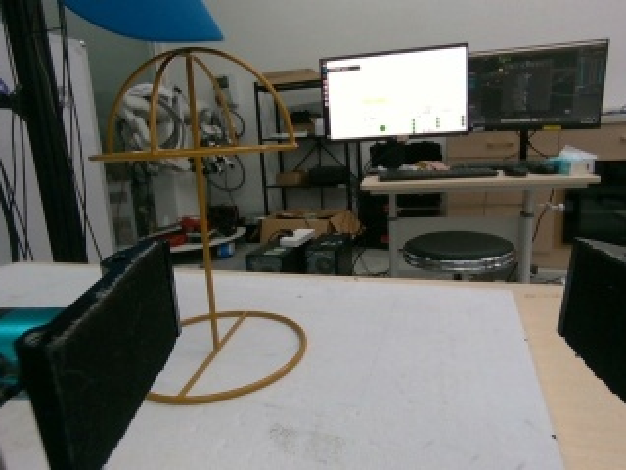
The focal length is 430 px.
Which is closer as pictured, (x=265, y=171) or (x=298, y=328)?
(x=298, y=328)

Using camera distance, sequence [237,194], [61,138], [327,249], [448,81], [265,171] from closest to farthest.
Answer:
[61,138] → [448,81] → [327,249] → [265,171] → [237,194]

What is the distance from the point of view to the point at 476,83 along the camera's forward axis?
1.743 meters

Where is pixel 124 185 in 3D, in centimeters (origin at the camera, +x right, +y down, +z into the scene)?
(-130.2, -34.5, 295.8)

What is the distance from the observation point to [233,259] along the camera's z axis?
3023 mm

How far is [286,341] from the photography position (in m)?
0.391

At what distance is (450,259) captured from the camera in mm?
1146

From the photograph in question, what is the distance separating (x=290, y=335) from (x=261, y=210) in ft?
10.584

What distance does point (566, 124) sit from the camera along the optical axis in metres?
1.623

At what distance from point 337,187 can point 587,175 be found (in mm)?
2127

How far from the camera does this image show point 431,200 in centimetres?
270.1

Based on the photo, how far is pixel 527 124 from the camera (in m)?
1.685

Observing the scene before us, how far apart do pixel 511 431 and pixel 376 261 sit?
8.244ft

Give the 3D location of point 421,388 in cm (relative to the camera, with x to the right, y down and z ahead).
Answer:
(7.9, 11.1, 30.6)

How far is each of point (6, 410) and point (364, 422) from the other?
0.861ft

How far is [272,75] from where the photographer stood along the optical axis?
3.157 m

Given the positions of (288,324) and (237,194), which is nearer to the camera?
(288,324)
